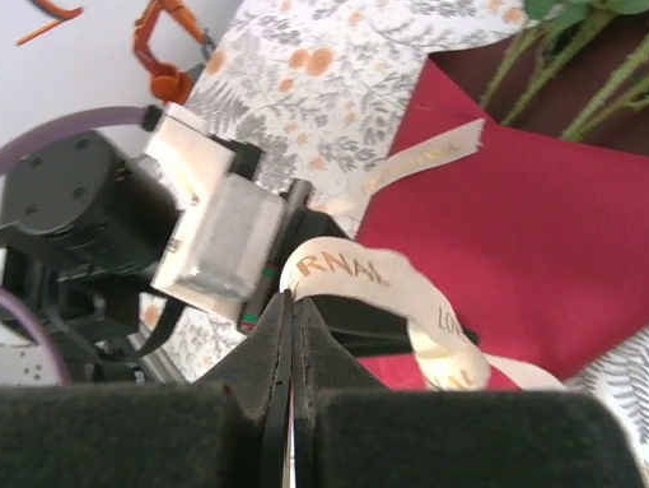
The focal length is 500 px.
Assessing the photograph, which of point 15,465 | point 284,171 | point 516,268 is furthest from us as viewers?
point 284,171

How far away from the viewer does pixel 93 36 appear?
71.7 centimetres

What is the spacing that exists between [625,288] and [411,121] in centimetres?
21.8

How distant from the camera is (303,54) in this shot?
0.66 metres

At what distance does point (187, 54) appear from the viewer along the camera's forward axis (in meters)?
0.82

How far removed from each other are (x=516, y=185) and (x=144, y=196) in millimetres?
292

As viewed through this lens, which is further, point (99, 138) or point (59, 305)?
point (59, 305)

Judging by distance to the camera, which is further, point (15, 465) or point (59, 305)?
point (59, 305)

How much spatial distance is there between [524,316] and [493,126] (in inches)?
6.13

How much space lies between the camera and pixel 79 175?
217mm

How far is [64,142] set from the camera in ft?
0.74

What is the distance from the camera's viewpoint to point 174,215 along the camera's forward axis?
25.8cm

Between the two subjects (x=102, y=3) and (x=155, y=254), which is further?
(x=102, y=3)

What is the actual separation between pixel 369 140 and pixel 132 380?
1.409 ft

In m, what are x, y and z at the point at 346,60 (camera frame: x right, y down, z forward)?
(0.027, -0.224, 0.611)

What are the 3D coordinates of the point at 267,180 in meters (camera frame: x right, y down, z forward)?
(-0.072, -0.081, 0.634)

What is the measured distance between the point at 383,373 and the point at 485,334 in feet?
0.31

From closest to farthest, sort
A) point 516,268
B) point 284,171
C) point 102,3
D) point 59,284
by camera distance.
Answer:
point 59,284 → point 516,268 → point 284,171 → point 102,3

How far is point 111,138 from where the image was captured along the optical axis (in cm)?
80.2

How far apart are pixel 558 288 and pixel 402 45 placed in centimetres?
33.2

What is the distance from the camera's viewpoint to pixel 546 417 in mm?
34

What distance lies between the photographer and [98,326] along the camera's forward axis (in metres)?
0.29

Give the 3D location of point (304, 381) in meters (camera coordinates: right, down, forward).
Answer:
(-0.003, 0.023, 0.083)
